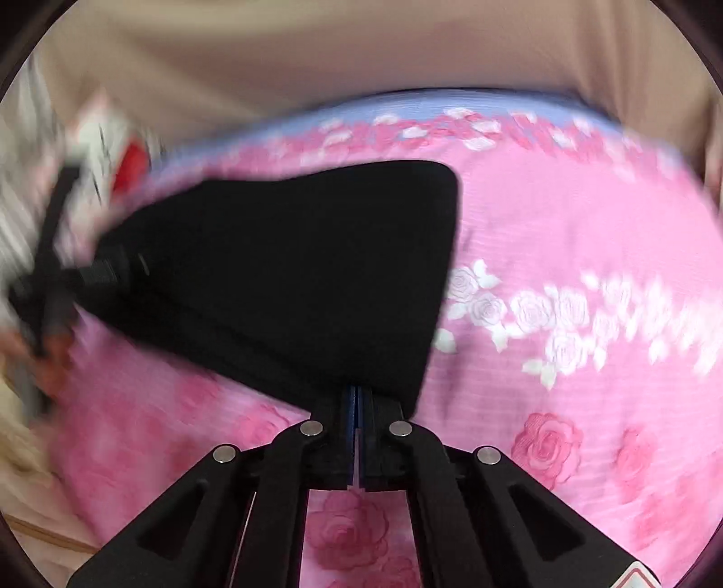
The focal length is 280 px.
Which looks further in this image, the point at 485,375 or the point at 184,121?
the point at 184,121

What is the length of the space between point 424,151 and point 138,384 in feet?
1.201

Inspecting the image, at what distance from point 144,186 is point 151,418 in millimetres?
710

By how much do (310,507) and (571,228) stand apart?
0.261 m

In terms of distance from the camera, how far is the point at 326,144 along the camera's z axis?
34.4cm

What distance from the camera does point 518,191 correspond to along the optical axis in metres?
0.210

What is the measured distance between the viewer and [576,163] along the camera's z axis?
22.5 cm

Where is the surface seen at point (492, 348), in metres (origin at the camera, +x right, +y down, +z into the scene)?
(0.071, 0.023, 0.140)

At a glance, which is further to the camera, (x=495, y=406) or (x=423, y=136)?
(x=423, y=136)

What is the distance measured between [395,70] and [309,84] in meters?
0.150

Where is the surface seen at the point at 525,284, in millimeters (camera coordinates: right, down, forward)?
(104, -13, 157)

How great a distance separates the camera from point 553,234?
0.175 meters

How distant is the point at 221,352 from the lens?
0.540 feet

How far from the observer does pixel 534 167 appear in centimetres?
22.9

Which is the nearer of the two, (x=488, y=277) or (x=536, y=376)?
(x=536, y=376)

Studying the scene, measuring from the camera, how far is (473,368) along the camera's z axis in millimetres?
136

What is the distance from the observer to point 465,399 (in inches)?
5.05
